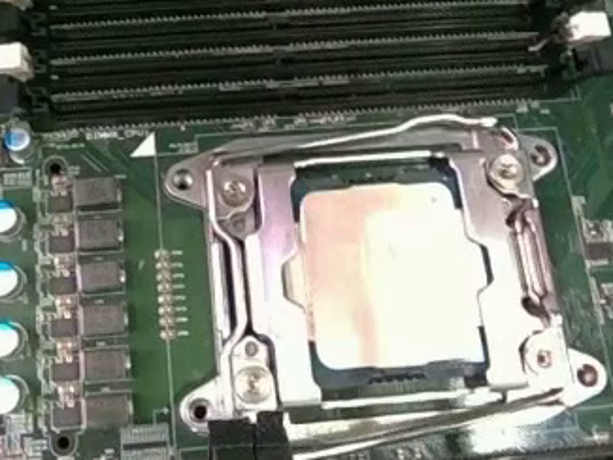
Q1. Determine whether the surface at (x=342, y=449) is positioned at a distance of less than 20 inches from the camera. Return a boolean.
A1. True

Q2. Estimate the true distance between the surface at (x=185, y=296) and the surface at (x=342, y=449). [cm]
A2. Around 5.1 centimeters.

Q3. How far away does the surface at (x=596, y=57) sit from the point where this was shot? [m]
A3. Around 0.195 meters.

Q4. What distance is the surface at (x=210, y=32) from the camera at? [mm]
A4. Around 195 millimeters.

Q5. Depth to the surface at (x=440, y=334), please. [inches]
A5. Around 7.2 inches.

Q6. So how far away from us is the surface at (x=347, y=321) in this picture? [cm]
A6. Around 18.1 centimeters.

